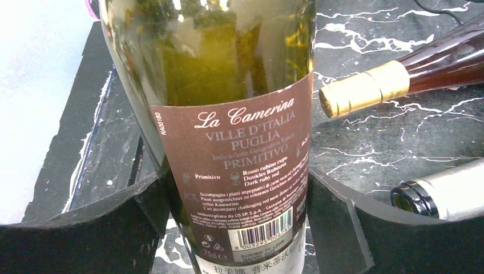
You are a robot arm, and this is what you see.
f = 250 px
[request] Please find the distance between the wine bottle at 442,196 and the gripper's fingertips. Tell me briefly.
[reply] The gap from the gripper tips to the wine bottle at 442,196 is around 116 mm.
